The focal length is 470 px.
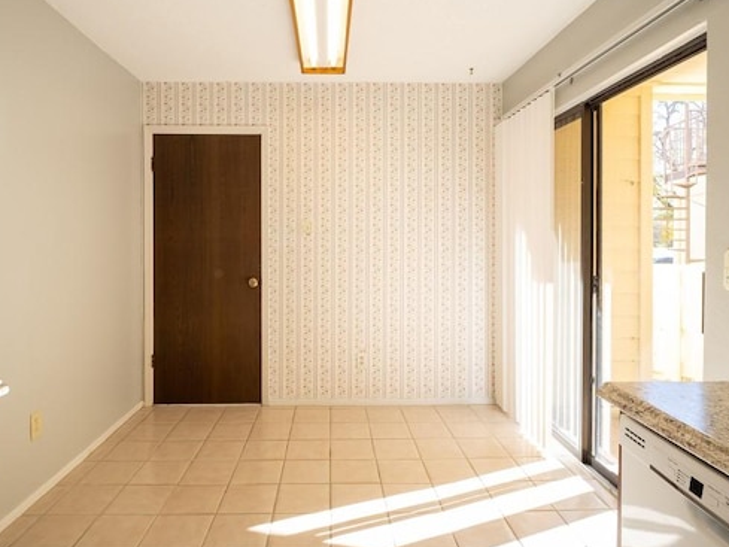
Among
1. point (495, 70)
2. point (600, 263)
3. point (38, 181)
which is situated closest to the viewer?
point (38, 181)

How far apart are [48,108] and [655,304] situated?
140 inches

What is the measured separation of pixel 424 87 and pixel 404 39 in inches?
33.1

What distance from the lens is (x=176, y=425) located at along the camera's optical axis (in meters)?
3.25

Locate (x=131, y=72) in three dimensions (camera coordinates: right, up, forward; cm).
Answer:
(-168, 146, 325)

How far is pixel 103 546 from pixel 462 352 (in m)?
2.56

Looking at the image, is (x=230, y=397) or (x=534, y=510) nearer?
(x=534, y=510)

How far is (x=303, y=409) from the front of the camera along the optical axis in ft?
11.7

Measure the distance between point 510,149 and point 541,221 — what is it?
0.68 meters

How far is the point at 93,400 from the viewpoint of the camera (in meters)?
2.83

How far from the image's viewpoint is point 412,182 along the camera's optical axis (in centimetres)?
357

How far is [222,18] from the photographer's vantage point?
242 cm

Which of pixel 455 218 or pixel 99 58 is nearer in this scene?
pixel 99 58

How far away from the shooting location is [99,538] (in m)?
2.02

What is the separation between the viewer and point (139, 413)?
3451 mm

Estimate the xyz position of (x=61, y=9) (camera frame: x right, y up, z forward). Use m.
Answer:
(-1.58, 1.38, 2.31)

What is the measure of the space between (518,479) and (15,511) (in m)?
2.42

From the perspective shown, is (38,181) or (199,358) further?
(199,358)

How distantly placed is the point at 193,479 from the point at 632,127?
3.14 meters

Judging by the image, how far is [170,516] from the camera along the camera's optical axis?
219cm

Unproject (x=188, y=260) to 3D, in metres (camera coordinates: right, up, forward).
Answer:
(-1.34, 0.11, 3.54)

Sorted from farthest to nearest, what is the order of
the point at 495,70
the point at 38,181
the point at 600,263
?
the point at 495,70 > the point at 600,263 > the point at 38,181

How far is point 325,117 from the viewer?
3501 mm
